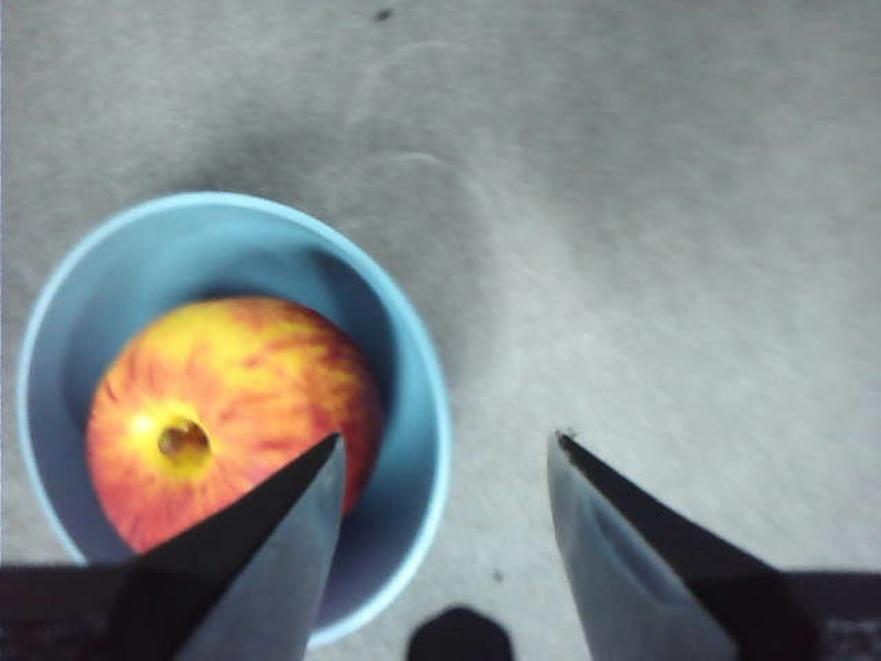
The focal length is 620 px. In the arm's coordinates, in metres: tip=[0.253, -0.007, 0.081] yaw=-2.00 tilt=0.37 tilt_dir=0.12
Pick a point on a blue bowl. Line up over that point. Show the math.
Blue bowl: at (415, 415)
Going straight down, the gripper lands at: (494, 393)
Offset right in the picture ≈ -0.018 m
Offset up in the picture ≈ -0.002 m
Picture right, in the arm's axes = (cos(yaw), sin(yaw)) = (cos(-2.00), sin(-2.00)) = (-0.416, -0.909)
Picture up, in the arm's axes = (-sin(yaw), cos(yaw)) = (0.909, -0.416)
Move = offset right × picture right + offset up × picture up = -0.018 × (-0.416, -0.909) + (-0.002) × (0.909, -0.416) = (0.006, 0.017) m
Target = tip + move = (0.253, -0.007) + (0.006, 0.017) = (0.259, 0.010) m
Distance to move = √(0.006² + 0.017²) = 0.018 m
Already lined up (within 0.02 m)? 0.018 < 0.02, so yes
